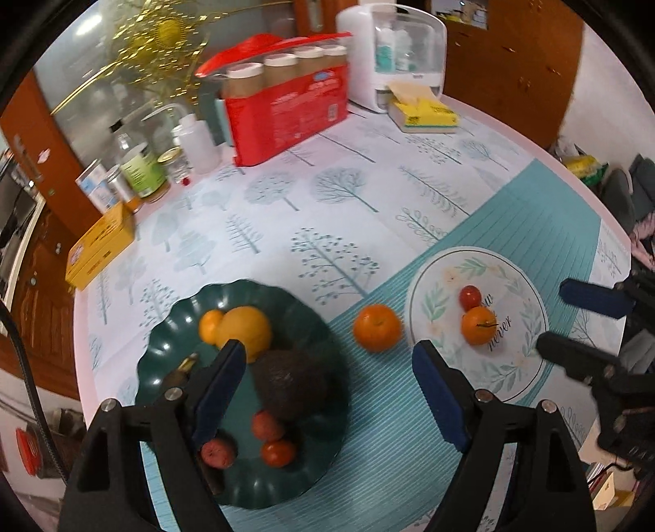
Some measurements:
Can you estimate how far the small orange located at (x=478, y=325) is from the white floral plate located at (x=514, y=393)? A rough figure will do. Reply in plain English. About 10 centimeters apart.
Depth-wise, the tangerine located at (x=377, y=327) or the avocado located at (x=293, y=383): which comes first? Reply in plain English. The avocado is the nearer one.
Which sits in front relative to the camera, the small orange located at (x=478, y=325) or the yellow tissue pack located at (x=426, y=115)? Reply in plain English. The small orange sits closer.
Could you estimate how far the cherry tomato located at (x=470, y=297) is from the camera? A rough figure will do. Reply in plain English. Roughly 24 centimeters.
